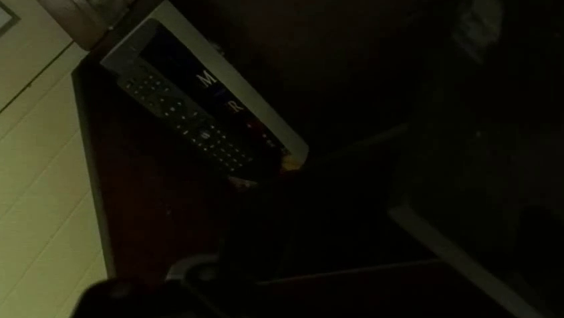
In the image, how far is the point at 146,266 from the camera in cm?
50.3

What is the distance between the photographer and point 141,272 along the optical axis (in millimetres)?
499

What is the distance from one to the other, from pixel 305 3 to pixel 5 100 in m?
0.711

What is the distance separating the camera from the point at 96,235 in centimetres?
92.7

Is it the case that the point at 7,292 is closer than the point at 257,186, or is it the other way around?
the point at 257,186

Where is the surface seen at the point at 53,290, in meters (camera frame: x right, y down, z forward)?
(-0.395, 0.228, 0.860)

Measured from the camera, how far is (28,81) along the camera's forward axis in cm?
91.2

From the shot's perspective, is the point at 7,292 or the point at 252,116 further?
the point at 7,292

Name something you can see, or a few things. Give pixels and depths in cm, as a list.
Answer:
- dark book (217,87): 44.4 cm
- remote (187,119): 44.9 cm

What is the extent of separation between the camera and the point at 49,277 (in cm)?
86.0

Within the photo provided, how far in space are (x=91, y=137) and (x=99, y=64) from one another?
3.03 inches

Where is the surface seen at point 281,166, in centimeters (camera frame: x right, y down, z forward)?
(0.0, 0.7, 49.0)

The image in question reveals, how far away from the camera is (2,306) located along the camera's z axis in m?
0.806

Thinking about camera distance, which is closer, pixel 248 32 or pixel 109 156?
pixel 248 32

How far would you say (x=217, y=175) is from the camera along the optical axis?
59.1 centimetres

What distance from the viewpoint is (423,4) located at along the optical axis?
344mm

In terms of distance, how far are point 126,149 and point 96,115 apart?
46 millimetres

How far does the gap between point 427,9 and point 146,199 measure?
1.112 ft
